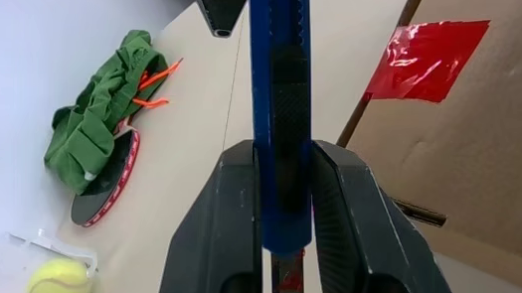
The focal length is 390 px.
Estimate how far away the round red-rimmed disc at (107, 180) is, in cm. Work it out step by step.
True size ≈ 15.4 cm
Endpoints: (77, 225), (138, 136)
Apparent size = √((138 − 77)² + (225 − 136)²) = 108 px
Distance = focal length × true size / apparent size = 390 × 15.4 / 108 = 55.6 cm
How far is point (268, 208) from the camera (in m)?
0.09
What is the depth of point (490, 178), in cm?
13.6
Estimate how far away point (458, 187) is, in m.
0.14
